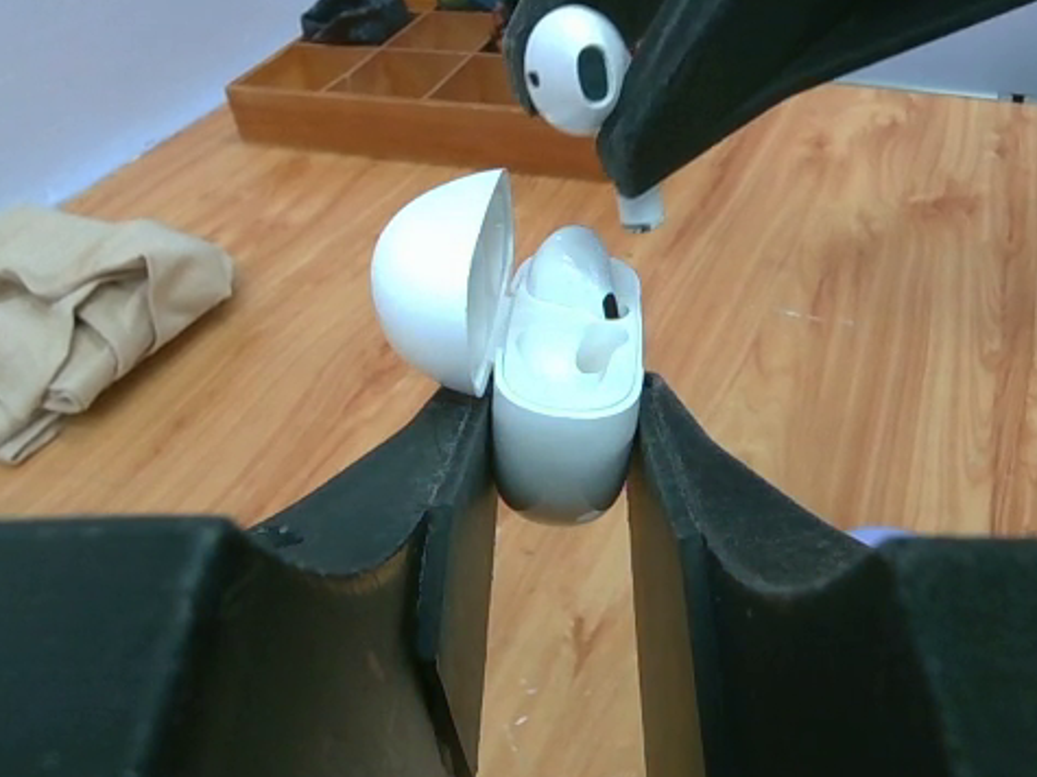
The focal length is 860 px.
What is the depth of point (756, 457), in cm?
38.3
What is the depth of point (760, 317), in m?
0.46
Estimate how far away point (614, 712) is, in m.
0.30
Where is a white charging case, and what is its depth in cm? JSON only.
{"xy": [463, 321], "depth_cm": 10.7}
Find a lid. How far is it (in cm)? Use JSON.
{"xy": [439, 267], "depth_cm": 10.9}
